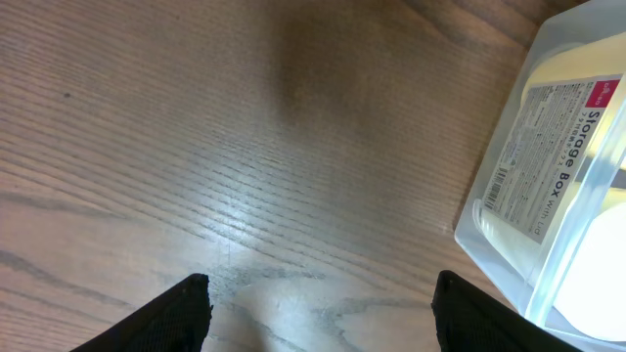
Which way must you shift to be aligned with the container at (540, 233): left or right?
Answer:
Right.
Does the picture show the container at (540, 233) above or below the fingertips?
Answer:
Above.
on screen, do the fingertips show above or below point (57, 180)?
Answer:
Below.
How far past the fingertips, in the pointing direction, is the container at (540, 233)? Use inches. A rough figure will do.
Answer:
2 in.
